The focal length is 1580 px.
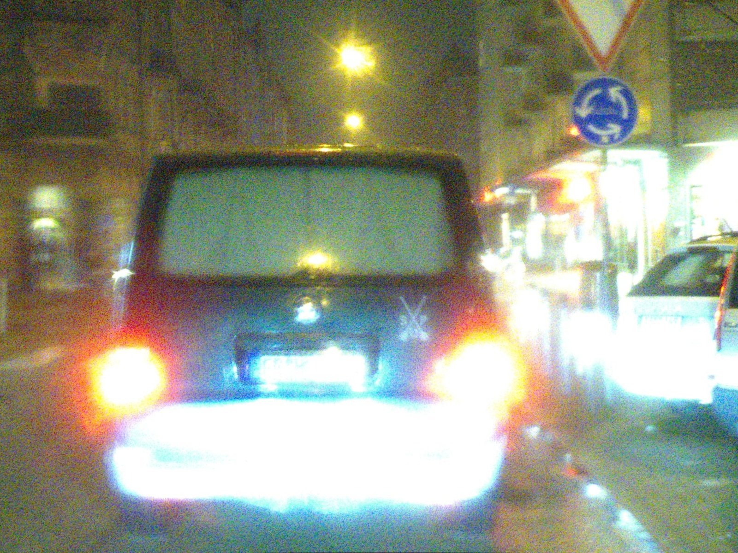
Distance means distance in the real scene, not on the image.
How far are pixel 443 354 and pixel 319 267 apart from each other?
2.19ft

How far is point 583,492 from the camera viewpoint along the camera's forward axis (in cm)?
951

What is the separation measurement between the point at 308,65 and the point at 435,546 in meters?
2.22

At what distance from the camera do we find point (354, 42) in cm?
692

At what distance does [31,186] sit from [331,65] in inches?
1630

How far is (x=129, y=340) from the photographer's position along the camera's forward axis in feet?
23.2

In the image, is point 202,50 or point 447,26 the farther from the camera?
point 202,50

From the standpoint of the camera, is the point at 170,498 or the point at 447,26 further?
the point at 447,26

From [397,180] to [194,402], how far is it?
133 centimetres

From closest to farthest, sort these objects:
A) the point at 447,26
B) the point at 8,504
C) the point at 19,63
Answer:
1. the point at 8,504
2. the point at 447,26
3. the point at 19,63

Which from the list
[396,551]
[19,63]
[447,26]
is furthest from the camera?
[19,63]

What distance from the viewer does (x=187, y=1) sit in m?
63.3

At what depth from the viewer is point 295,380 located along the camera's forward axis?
22.8 ft

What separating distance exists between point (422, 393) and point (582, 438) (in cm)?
513

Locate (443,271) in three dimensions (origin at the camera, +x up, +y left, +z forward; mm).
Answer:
(24, -331, 7055)

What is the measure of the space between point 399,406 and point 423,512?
1.58 ft

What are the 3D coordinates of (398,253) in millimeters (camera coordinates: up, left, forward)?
(101, -130, 7063)

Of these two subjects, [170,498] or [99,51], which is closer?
[170,498]

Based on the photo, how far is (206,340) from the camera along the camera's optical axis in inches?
274

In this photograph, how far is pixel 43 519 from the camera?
863 centimetres

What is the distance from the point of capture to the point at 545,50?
43.9 ft

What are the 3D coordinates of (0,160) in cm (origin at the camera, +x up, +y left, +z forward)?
(342, 1095, 4699)

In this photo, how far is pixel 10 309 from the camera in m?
22.2
